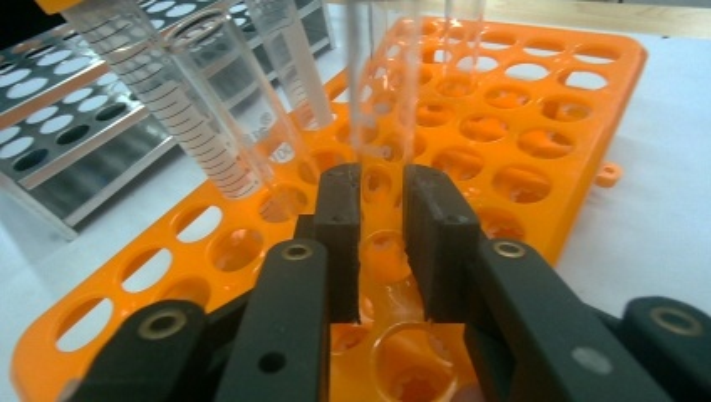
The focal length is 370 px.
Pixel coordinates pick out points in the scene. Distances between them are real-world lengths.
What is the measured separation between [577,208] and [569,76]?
7.6 cm

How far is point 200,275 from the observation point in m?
0.11

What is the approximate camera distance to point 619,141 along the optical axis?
0.19m

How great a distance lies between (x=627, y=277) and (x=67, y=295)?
201 millimetres

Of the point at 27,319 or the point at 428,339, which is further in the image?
the point at 27,319

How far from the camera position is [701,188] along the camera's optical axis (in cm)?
16.2

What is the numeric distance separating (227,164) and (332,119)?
0.171ft

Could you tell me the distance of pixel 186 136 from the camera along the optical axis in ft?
0.38

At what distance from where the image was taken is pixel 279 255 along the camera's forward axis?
0.07 metres

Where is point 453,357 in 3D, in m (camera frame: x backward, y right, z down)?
(-0.077, 0.021, 0.033)

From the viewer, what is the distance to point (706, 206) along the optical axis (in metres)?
0.16

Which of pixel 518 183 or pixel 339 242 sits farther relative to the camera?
pixel 518 183

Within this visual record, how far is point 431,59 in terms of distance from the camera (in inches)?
7.40

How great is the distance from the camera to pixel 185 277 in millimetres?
115

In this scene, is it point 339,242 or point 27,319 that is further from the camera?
point 27,319

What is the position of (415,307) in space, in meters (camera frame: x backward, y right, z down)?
(-0.085, 0.014, 0.025)

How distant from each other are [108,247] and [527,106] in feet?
0.72
